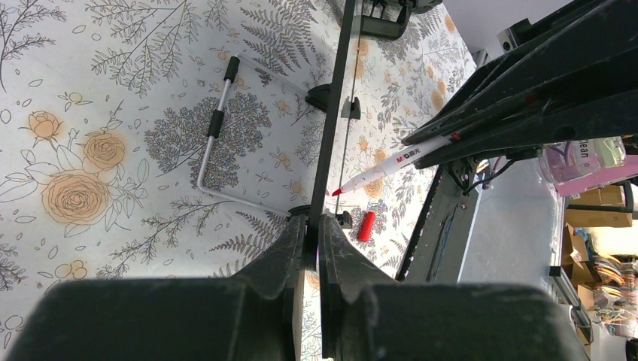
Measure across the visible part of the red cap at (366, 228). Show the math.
Real size ≈ 4.1 cm
Edges: (362, 241), (372, 212)
Apparent size = √((372 − 362)² + (241 − 212)²) = 31 px
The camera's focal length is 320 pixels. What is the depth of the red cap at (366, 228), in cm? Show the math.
Depth = focal length × real size / apparent size = 320 × 4.1 / 31 = 42.3 cm
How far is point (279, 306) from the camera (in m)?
0.043
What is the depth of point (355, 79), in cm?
45.8
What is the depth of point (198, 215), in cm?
28.7
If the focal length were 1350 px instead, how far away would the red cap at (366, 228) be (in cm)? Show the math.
Depth = focal length × real size / apparent size = 1350 × 4.1 / 31 = 178.5 cm
